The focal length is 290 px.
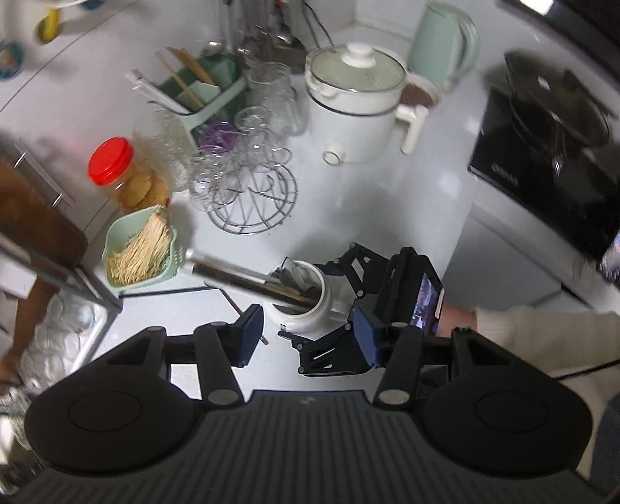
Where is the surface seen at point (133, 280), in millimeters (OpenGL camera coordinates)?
(-288, -59, -413)

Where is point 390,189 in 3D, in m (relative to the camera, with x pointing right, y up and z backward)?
(0.152, 0.104, -0.526)

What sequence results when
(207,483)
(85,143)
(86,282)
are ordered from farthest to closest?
1. (86,282)
2. (85,143)
3. (207,483)

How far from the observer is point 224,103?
46.8 cm

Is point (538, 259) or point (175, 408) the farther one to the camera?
point (538, 259)

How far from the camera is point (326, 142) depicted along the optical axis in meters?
0.514

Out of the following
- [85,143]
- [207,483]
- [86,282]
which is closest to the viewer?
[207,483]

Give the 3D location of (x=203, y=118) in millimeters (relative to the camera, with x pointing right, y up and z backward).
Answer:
(-186, 221, -452)

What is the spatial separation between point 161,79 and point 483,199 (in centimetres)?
68.4

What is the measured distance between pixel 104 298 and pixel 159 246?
0.541 feet

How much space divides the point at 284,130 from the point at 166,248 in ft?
0.991

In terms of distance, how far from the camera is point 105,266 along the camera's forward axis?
399 millimetres

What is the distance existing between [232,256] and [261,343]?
0.500 feet

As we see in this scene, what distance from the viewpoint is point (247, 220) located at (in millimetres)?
503

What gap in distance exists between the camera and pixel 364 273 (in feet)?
1.088

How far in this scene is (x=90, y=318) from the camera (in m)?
0.410

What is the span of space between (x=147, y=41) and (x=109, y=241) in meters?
0.363

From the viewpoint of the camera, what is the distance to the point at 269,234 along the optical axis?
490 millimetres

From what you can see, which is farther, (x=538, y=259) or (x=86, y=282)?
(x=538, y=259)

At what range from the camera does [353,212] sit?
19.90 inches

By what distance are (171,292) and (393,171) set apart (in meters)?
0.468

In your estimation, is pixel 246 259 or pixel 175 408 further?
pixel 246 259

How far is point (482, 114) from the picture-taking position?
2.080 ft
